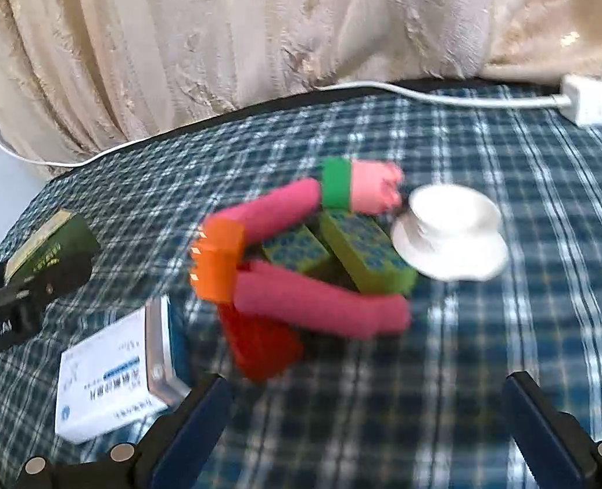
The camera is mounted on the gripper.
The photo places the point at (255,41) at a depth of 15.7 inches.
Of the point at (230,168) and the point at (208,257), the more distant from the viewpoint is the point at (230,168).
From the lens, the point at (267,46) is about 15.7 inches away.
The point at (509,457) is at a depth of 4.0 inches.
Measured from the camera, the point at (451,261) is 6.7 inches away.
